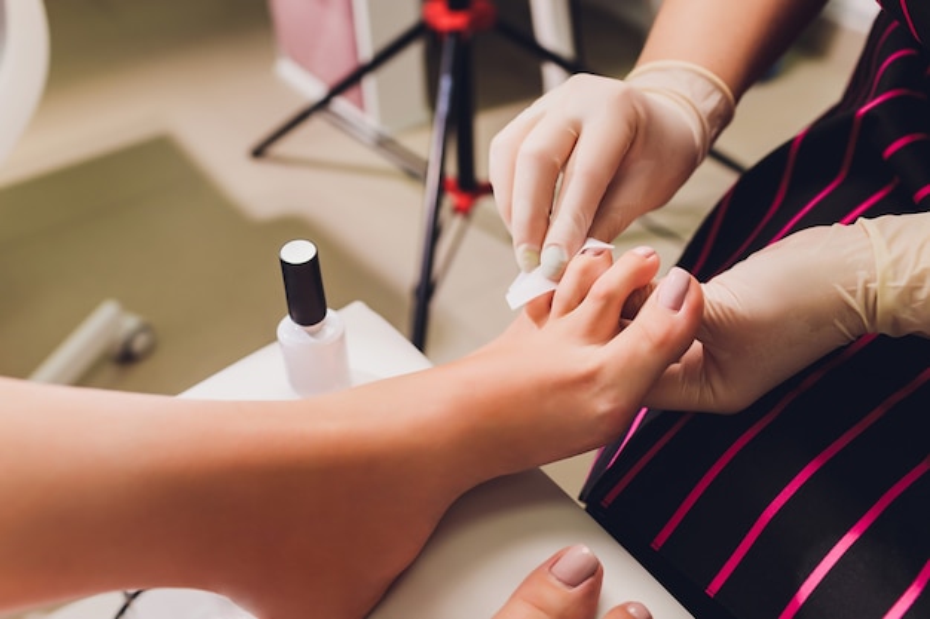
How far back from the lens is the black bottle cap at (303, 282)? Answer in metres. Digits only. 0.585
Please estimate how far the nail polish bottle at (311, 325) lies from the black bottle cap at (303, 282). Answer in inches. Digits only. 1.1
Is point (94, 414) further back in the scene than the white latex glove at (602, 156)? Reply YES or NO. NO
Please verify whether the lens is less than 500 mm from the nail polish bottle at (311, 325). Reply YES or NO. NO
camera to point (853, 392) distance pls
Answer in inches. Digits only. 22.4
